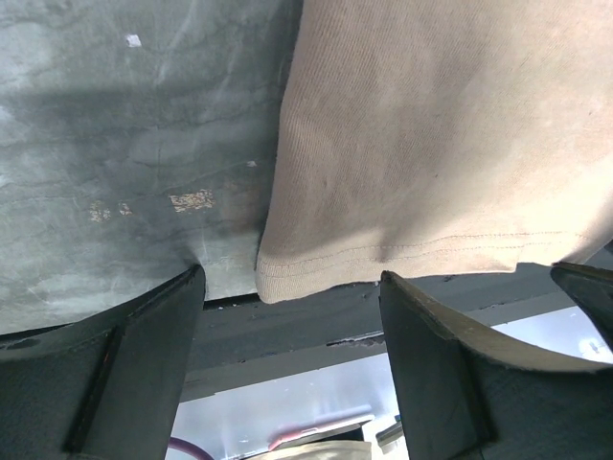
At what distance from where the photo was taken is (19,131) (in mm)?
85

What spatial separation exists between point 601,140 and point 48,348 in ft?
0.608

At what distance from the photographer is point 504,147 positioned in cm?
12.7

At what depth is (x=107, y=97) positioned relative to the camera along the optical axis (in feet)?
0.276

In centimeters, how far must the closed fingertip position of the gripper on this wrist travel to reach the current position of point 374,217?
4.1

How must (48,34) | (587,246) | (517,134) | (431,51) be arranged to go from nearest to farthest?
(48,34) < (431,51) < (517,134) < (587,246)

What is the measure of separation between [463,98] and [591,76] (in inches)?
1.72

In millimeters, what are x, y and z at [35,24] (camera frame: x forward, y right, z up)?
(70, -51, 39)

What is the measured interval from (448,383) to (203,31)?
9.0 centimetres

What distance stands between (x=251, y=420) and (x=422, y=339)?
12.83 inches

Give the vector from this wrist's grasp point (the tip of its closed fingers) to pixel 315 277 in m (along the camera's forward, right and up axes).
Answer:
(0.007, 0.010, -0.001)

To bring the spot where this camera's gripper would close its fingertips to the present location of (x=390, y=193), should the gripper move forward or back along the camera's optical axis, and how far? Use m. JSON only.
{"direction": "back", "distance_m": 0.021}

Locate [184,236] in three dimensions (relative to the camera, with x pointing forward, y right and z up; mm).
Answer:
(130, -42, -1)

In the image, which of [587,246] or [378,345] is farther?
[378,345]

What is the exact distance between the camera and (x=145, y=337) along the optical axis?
0.318ft

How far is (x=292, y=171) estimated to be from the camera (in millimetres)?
109

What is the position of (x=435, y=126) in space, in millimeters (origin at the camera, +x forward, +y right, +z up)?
(112, 39, 32)

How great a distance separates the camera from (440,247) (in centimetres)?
16.6

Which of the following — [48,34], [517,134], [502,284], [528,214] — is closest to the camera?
[48,34]

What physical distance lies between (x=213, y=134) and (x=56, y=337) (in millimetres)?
60

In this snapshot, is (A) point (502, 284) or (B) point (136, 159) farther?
(A) point (502, 284)

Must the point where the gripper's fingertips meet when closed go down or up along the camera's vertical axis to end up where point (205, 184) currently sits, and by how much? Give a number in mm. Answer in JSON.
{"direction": "up", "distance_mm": 32}

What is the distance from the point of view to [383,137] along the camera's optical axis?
0.111 m

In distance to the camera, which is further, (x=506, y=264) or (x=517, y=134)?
(x=506, y=264)

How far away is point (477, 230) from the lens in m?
0.166

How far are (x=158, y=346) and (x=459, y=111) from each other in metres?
0.111

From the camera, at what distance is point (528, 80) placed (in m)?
0.109
